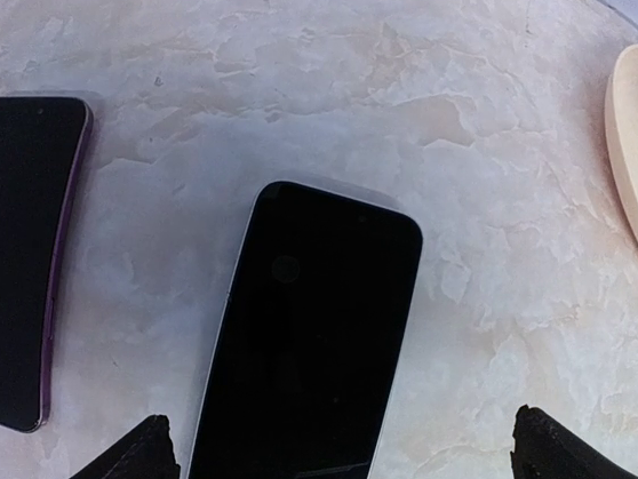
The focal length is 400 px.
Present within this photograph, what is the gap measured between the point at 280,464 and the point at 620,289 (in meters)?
0.20

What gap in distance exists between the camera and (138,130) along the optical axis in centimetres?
16.5

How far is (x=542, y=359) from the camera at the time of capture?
172 millimetres

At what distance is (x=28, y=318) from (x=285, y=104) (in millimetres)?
146

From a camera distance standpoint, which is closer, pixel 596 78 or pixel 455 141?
pixel 455 141

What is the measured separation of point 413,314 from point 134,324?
11.6 centimetres

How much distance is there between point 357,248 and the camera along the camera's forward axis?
15.8 cm

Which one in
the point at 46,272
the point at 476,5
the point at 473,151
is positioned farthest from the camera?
the point at 476,5

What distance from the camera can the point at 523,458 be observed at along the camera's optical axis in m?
0.08

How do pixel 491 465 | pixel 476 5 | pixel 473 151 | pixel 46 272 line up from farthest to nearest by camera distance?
pixel 476 5 → pixel 473 151 → pixel 491 465 → pixel 46 272

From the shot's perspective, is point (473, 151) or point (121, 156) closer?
point (121, 156)

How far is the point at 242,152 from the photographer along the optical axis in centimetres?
17.0

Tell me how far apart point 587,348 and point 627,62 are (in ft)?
0.63

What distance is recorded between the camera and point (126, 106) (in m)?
0.17

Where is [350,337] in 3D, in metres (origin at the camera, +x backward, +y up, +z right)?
(-0.151, -0.038, 0.012)

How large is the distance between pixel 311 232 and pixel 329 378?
57 millimetres

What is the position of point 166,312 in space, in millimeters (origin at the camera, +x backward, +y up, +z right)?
(-152, -29, -61)

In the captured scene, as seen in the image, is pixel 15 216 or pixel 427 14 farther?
pixel 427 14

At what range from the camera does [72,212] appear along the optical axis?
15.4cm

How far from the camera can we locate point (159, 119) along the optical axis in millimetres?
167

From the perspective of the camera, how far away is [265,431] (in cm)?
14.0

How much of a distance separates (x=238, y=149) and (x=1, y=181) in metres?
0.11

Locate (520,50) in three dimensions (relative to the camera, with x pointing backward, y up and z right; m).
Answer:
(-0.209, 0.117, 0.124)
